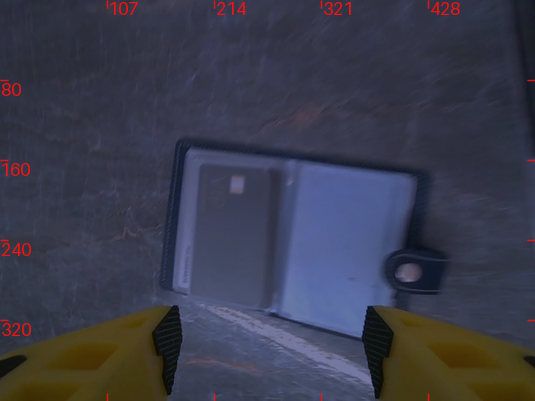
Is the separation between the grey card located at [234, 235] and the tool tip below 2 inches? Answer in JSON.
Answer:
{"estimate": false}
